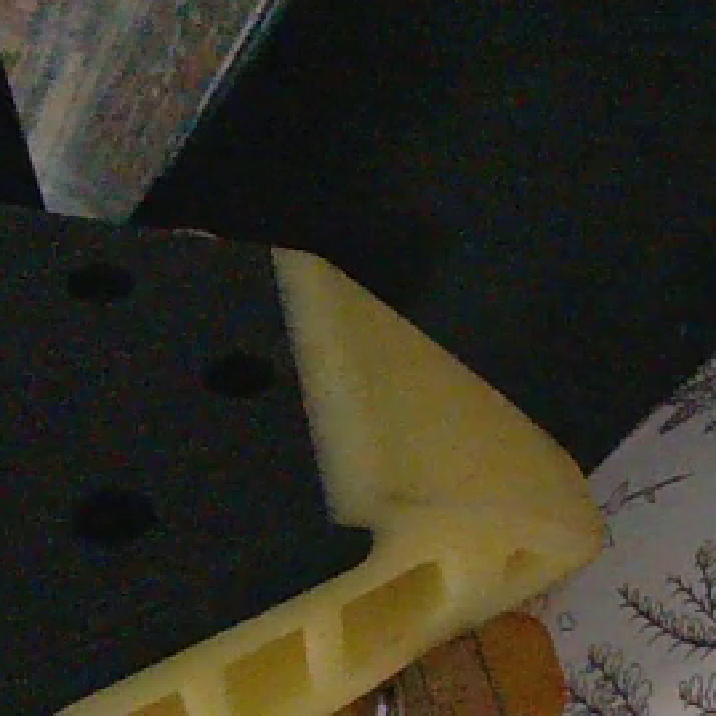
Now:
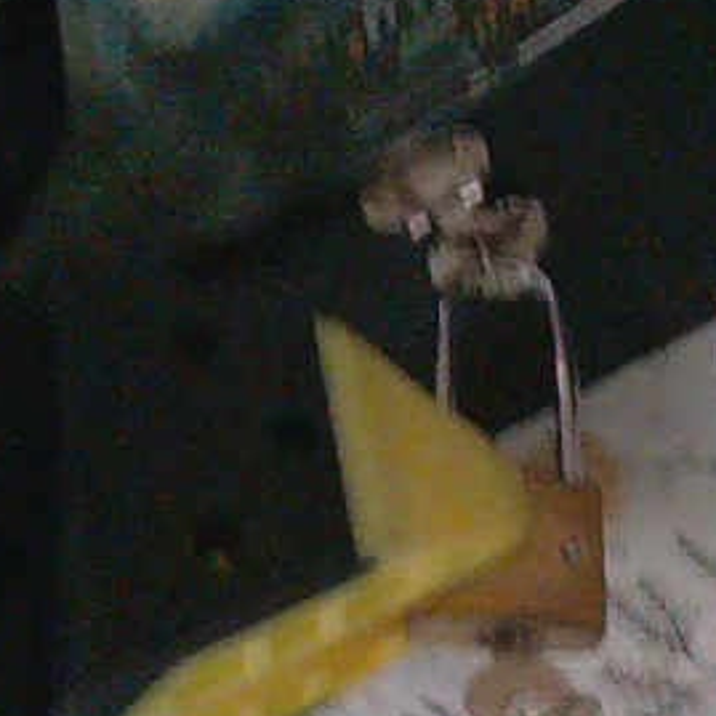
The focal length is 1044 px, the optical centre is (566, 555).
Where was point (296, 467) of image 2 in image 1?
moved
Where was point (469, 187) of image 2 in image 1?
moved
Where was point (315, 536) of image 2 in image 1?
moved
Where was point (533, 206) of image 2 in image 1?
moved
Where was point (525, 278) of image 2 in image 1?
moved
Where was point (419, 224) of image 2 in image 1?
moved
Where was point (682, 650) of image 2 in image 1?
out of view
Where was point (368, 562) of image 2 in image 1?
moved
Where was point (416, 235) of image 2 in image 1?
moved
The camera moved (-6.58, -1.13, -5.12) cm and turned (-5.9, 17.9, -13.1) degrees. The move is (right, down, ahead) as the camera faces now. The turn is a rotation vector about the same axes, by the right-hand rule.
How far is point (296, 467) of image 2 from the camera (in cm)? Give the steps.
Match in image 1: it moved, so can't triangulate
Estimated depth ~ 12.5 cm
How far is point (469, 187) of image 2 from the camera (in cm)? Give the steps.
Match in image 1: it moved, so can't triangulate
Estimated depth ~ 16.9 cm
